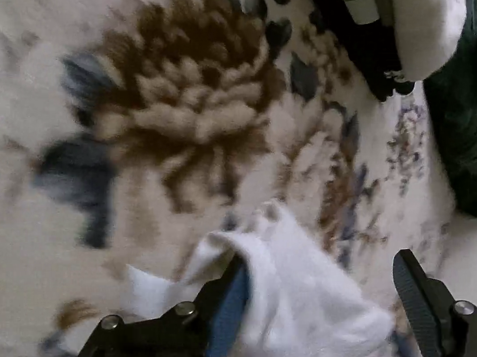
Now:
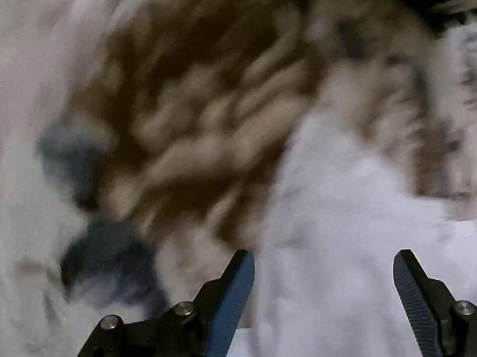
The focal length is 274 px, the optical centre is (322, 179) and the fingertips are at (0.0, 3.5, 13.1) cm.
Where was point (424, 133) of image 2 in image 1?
[338, 170]
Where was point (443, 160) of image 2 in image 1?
[356, 201]
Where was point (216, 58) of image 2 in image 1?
[205, 58]
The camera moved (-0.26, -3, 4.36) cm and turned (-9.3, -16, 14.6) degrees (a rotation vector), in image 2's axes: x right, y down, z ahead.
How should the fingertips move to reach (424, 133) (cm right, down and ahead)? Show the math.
Match in image 1: (338, 170)
Lens distortion: too large to triangulate
Depth ≈ 25.3 cm
Right of the camera ≈ 10.1 cm
Down from the camera ≈ -4.6 cm
Offset = (right, down, depth) − fingertips = (10.1, -4.6, 25.3) − (0.0, 3.5, 13.1) = (10.1, -8.1, 12.2) cm
Between the fingers? no
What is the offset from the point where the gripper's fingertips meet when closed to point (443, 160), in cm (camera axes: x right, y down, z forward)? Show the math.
Match in image 1: (356, 201)
Lens distortion: too large to triangulate
Depth ≈ 27.8 cm
Right of the camera ≈ 13.2 cm
Down from the camera ≈ -2.2 cm
Offset = (right, down, depth) − fingertips = (13.2, -2.2, 27.8) − (0.0, 3.5, 13.1) = (13.2, -5.7, 14.7) cm
Between the fingers? no
